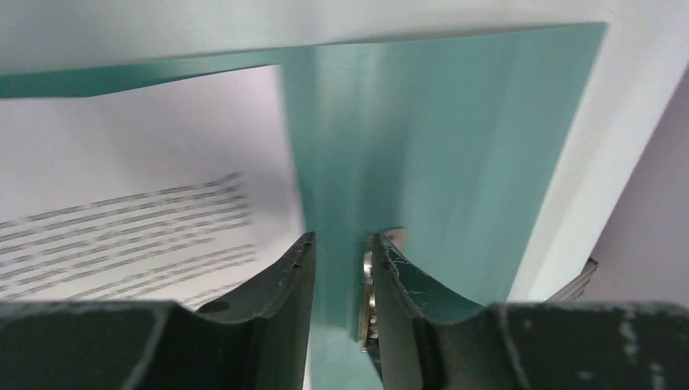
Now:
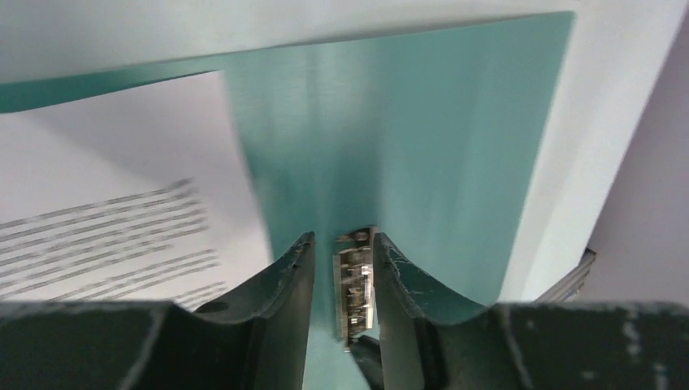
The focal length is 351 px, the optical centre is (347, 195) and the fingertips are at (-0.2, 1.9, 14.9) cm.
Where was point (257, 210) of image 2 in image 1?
[299, 208]
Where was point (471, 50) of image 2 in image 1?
[506, 57]
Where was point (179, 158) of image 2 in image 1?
[229, 151]
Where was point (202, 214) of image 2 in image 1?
[247, 209]
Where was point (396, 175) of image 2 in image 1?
[422, 178]
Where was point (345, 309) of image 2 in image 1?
[367, 310]
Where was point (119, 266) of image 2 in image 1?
[163, 258]
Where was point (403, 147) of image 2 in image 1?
[431, 151]
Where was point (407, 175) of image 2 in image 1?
[432, 178]
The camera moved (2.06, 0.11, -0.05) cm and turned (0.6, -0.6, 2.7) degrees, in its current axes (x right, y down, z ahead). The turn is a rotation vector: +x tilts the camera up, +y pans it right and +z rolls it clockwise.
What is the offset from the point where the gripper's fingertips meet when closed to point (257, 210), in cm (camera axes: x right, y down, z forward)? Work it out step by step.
Match in image 1: (299, 208)
Lens distortion: small
Without the rotation = (299, 208) rotated by (-0.6, 0.6, -2.7) degrees = (303, 214)
Disparity in x = 303 - 257 = 46 px
Pixels from centre = 303 - 347 = -44 px
Depth = (focal length * move right - pixels from centre * move ahead) / disparity = (351 * 2.06 - (-44) * (-0.05)) / 46 = (723.06 - 2.2) / 46 = 720.86 / 46 = 15.7 cm
Right of the camera = (x - centre x) * depth / focal length = (257 - 347) * 15.7 / 351 = -4.0 cm
Down from the camera = (y - centre y) * depth / focal length = (210 - 195) * 15.7 / 351 = 0.7 cm
Offset = (right, down, depth) - fingertips = (-4.0, 0.7, 15.7) - (-0.2, 1.9, 14.9) = (-3.8, -1.2, 0.8) cm
Would closing now pinch that exact spot? maybe
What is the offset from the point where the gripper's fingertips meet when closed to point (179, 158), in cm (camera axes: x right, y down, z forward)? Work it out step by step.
Match in image 1: (229, 151)
Lens distortion: small
Without the rotation = (229, 151) rotated by (-0.6, 0.6, -2.7) degrees = (231, 160)
Disparity in x = 231 - 179 = 52 px
Pixels from centre = 231 - 347 = -116 px
Depth = (focal length * move right - pixels from centre * move ahead) / disparity = (351 * 2.06 - (-116) * (-0.05)) / 52 = (723.06 - 5.8) / 52 = 717.26 / 52 = 13.8 cm
Right of the camera = (x - centre x) * depth / focal length = (179 - 347) * 13.8 / 351 = -6.6 cm
Down from the camera = (y - centre y) * depth / focal length = (158 - 195) * 13.8 / 351 = -1.5 cm
Offset = (right, down, depth) - fingertips = (-6.6, -1.5, 13.8) - (-0.2, 1.9, 14.9) = (-6.4, -3.4, -1.1) cm
Would closing now pinch that exact spot? no
